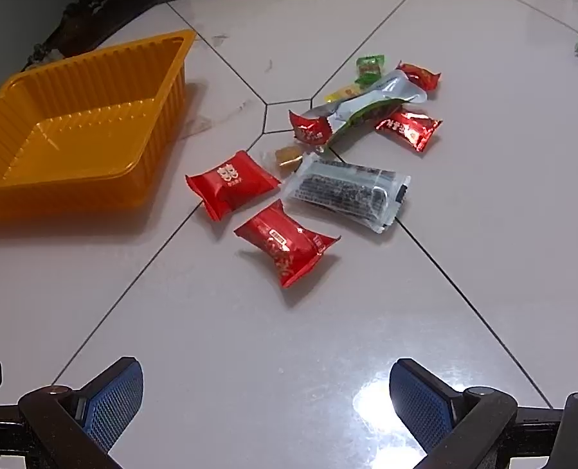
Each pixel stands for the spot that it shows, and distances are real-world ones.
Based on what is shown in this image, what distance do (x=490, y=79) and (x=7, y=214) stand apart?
516 millimetres

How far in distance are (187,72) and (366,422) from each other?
0.443 m

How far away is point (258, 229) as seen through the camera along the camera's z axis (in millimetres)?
327

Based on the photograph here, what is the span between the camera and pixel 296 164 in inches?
15.45

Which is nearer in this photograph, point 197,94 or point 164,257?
point 164,257

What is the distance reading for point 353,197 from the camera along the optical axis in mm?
342

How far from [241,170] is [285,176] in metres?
0.042

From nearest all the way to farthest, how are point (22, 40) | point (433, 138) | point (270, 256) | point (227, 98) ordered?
point (270, 256), point (433, 138), point (227, 98), point (22, 40)

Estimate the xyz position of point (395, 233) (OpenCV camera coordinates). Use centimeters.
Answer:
(7.7, -0.1, 34.4)

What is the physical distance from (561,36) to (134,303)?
54.0cm

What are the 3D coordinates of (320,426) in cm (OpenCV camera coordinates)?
(1.9, 11.4, 26.9)

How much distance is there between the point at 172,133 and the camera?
470 millimetres

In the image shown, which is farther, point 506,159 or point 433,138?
point 433,138

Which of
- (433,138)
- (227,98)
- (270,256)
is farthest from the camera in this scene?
(227,98)

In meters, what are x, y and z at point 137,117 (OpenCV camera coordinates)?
(-0.166, -0.130, 0.501)

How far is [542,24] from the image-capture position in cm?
48.9

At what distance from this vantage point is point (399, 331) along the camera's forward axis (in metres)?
0.297

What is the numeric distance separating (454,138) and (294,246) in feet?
0.598

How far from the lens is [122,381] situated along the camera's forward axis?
110 millimetres

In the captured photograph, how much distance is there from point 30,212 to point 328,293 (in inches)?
12.45

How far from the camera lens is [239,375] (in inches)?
11.80

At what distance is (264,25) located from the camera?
0.584m

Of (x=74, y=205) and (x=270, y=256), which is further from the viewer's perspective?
(x=74, y=205)
